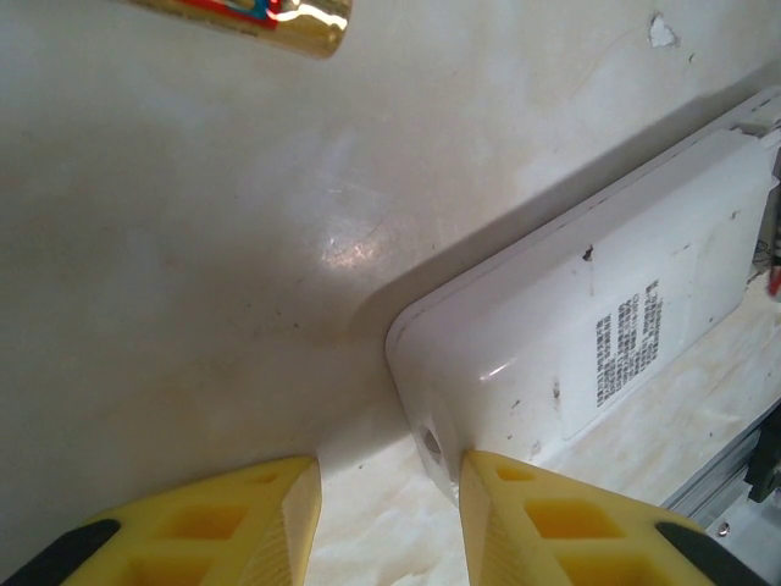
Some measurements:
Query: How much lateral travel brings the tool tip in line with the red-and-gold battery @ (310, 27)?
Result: Left by 9mm.
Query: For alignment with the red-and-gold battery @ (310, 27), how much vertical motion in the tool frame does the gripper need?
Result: Up by 76mm.
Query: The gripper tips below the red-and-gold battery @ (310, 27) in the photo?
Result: Yes.
